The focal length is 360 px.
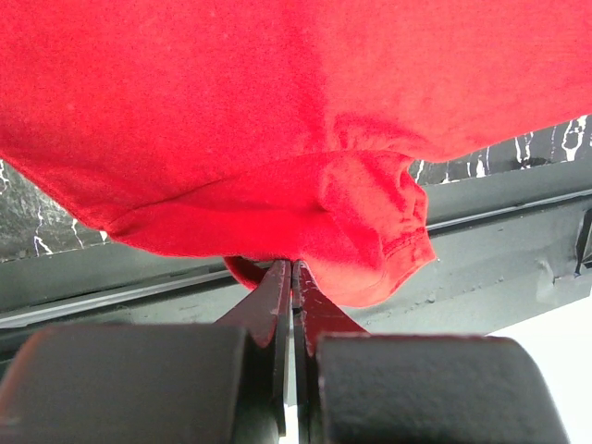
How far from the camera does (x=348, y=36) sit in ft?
0.702

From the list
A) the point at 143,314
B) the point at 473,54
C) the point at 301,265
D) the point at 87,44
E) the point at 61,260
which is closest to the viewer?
the point at 301,265

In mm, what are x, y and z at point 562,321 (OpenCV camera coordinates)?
(292, 106, 393)

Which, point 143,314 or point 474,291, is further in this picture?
point 474,291

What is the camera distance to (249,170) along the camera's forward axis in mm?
214

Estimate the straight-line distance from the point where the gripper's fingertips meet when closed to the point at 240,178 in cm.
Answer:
8.5

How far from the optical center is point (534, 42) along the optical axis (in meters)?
0.266

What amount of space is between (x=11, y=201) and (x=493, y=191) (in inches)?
13.09

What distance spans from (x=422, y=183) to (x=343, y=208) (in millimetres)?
80

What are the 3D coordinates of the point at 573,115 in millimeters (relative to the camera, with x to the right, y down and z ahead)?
(230, -92, 298)

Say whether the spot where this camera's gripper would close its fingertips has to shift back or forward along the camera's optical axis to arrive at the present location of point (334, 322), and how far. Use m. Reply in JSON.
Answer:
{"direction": "back", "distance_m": 0.065}

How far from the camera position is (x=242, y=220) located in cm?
20.6

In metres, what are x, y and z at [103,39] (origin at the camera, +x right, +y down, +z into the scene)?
(-0.093, -0.089, 0.171)

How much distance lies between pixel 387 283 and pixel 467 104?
0.143 metres

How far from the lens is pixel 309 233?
8.38 inches

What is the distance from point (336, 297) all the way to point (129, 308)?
0.128 m

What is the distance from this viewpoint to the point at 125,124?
0.186 meters

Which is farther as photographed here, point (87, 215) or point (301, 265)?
point (87, 215)

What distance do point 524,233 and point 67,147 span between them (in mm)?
359

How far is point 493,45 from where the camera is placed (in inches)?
10.00

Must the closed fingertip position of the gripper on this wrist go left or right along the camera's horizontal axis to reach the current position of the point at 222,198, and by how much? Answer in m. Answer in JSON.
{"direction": "left", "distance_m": 0.041}

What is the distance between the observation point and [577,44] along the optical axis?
28.1cm

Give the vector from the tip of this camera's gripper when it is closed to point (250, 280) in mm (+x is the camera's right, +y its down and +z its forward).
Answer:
(-24, 11, 52)

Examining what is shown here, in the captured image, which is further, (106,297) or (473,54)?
(473,54)

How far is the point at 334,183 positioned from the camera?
0.224 metres

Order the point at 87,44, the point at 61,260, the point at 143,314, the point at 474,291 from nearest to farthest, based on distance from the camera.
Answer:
the point at 87,44, the point at 61,260, the point at 143,314, the point at 474,291

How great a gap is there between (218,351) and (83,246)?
0.199m
